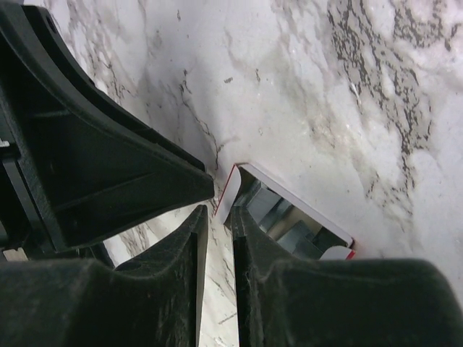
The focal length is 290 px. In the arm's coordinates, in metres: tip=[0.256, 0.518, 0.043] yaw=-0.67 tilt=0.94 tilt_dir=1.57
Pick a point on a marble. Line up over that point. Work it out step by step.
Marble: at (335, 94)
Where the gripper would land: (245, 200)
Gap right in the image ≈ 0.050 m
Gap up in the image ≈ 0.058 m
Image right, in the arm's axes = (cos(yaw), sin(yaw)) = (cos(-0.67), sin(-0.67)) = (0.784, -0.621)
Image up, in the arm's axes = (-sin(yaw), cos(yaw)) = (0.621, 0.784)
Move = gap right × image right + gap up × image up = 0.050 × (0.784, -0.621) + 0.058 × (0.621, 0.784) = (0.075, 0.014) m
Goal = tip + move = (0.256, 0.518) + (0.075, 0.014) = (0.331, 0.532) m
Distance to move = √(0.075² + 0.014²) = 0.076 m
Lined up before the move (within 0.02 m)? 0.076 ≥ 0.02, so no
